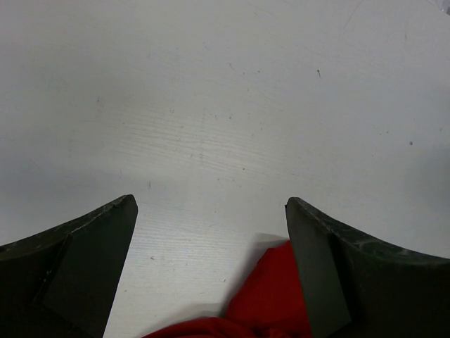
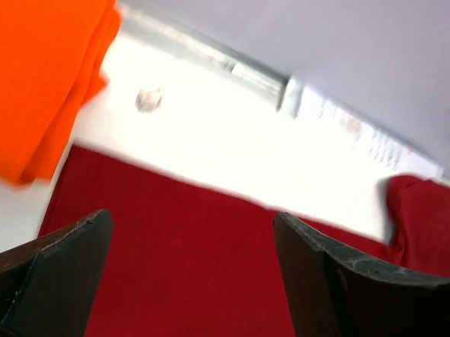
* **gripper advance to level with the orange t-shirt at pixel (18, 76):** 11.2 cm
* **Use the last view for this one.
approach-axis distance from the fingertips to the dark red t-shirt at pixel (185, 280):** 2.1 cm
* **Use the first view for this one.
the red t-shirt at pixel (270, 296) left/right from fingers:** Right 6.6 cm
